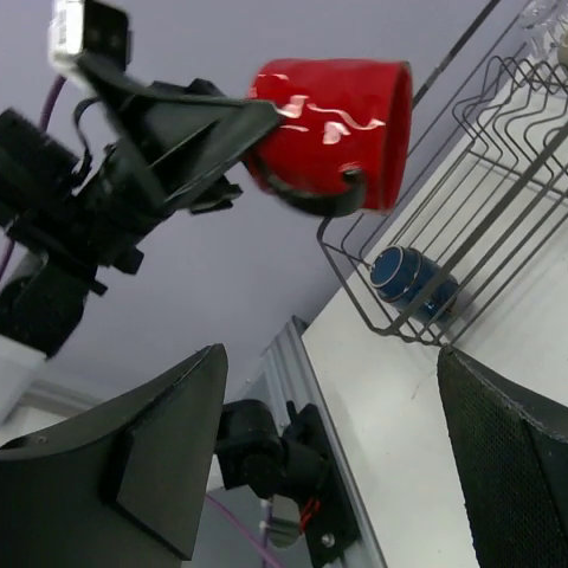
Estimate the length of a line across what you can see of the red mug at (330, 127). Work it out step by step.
Real size ≈ 7.5 cm
Edge pixels: (330, 59), (330, 195)
Size in pixels = 195 - 59 = 136 px
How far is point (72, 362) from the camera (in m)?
0.727
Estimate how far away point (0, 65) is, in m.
0.513
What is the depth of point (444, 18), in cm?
60.7
